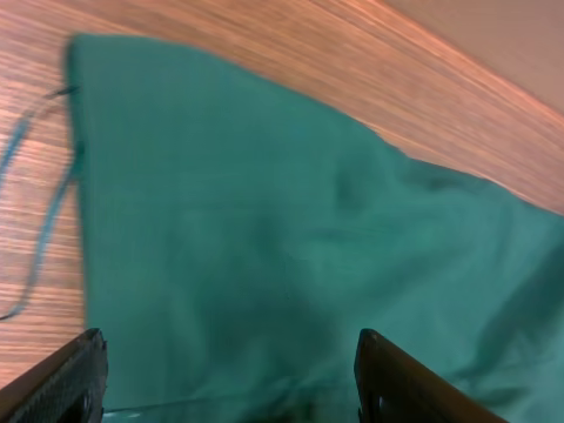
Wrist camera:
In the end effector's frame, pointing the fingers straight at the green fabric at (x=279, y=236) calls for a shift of 2.8 cm to the right and 4.3 cm down.
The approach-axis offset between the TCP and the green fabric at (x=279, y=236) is 13.1 cm.
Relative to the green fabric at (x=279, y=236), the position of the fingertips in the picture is lower.
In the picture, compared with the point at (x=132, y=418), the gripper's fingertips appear higher.
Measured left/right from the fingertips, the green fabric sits 2.8 cm to the right.
